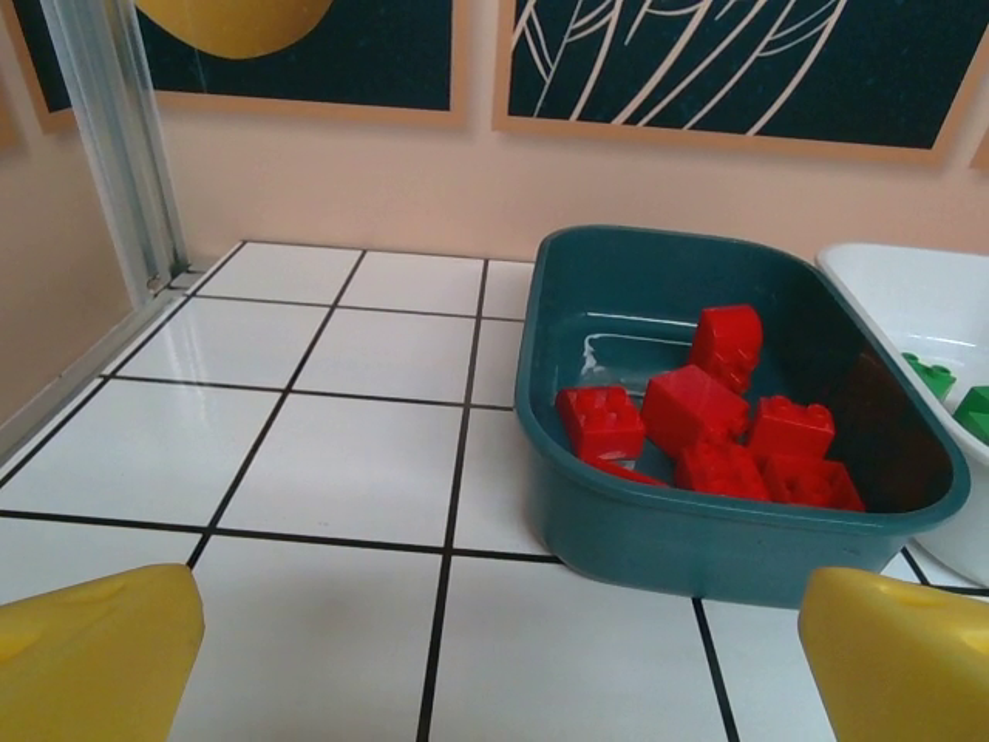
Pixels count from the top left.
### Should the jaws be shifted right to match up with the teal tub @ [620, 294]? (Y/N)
Y.

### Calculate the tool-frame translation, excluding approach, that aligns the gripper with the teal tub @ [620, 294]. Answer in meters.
0.082 meters to the right, 0.060 meters down.

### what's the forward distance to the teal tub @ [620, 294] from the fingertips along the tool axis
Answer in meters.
0.318 meters.

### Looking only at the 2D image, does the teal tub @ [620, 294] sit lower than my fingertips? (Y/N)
N.

